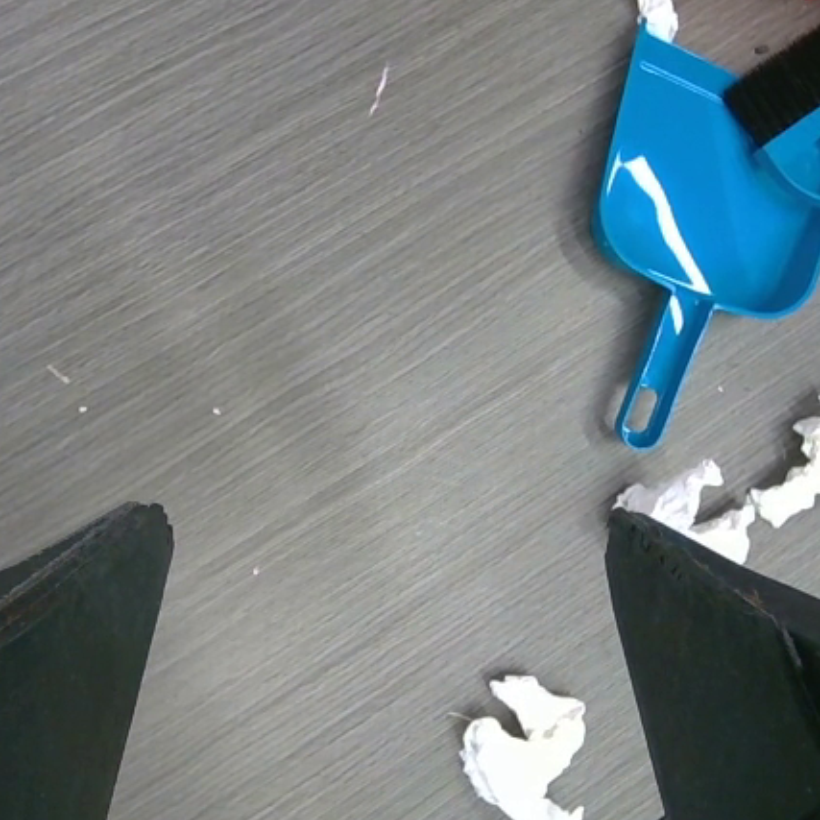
**Question:** how much further does the gripper need to advance to be level with the dustpan
A rough figure will do.
**Answer:** 223 mm

**Question:** Please report the left/right offset of the dustpan from the gripper. A rough figure will do.
**Answer:** right: 142 mm

**Question:** teleop check: sideways distance from claw to the blue hand brush? A rough figure will do.
**Answer:** right: 199 mm

**Question:** How far should the end effector advance along its axis to be level with the blue hand brush? A rough figure will do.
**Answer:** 264 mm

